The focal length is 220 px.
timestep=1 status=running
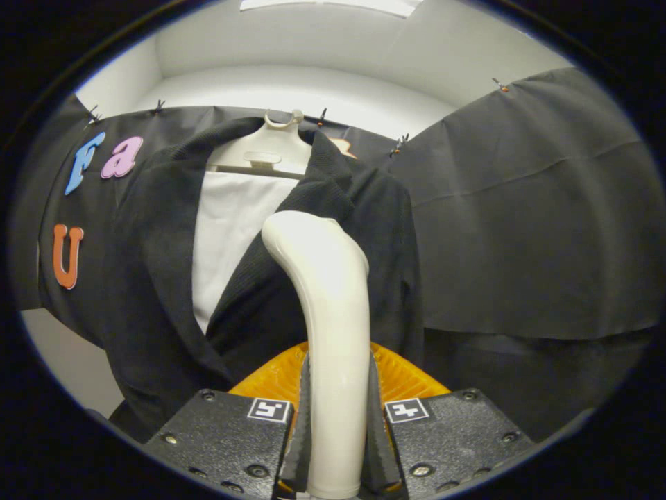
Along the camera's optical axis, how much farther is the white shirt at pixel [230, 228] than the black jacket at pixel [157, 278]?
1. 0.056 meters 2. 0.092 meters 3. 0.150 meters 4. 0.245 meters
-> 1. 0.056 meters
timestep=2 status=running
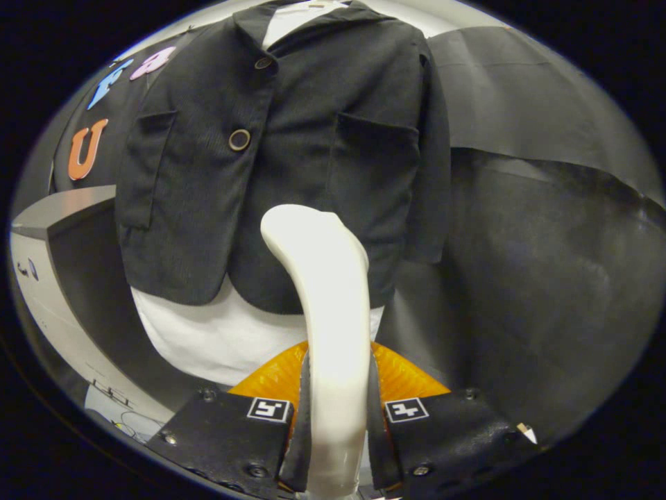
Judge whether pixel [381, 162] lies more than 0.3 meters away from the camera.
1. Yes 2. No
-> 2. No
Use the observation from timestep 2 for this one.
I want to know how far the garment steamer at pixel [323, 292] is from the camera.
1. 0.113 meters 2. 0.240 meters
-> 1. 0.113 meters
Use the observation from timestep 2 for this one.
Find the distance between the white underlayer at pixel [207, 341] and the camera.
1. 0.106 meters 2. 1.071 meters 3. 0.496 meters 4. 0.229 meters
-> 4. 0.229 meters
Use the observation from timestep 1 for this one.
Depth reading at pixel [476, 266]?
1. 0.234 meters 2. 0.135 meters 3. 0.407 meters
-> 3. 0.407 meters
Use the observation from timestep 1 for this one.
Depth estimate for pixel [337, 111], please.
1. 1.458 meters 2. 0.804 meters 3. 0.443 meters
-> 2. 0.804 meters
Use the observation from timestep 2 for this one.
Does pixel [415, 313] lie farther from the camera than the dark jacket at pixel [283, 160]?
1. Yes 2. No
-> 1. Yes
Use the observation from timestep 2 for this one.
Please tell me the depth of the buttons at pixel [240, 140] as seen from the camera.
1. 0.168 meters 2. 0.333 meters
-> 1. 0.168 meters
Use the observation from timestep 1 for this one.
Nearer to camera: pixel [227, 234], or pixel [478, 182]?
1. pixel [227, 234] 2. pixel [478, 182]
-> 1. pixel [227, 234]
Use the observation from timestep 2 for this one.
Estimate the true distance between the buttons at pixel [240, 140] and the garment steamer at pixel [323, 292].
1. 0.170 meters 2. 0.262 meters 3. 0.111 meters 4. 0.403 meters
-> 1. 0.170 meters
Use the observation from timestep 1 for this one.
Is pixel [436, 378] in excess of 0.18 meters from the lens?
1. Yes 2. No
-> 1. Yes
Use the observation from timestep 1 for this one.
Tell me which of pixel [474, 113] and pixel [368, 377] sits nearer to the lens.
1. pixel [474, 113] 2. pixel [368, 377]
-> 2. pixel [368, 377]
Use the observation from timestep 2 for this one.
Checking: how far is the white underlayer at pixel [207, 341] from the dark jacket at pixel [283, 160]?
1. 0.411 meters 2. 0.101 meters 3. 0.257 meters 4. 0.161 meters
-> 3. 0.257 meters
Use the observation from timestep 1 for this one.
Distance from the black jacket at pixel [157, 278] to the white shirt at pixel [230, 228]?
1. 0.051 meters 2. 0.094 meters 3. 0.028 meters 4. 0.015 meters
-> 2. 0.094 meters
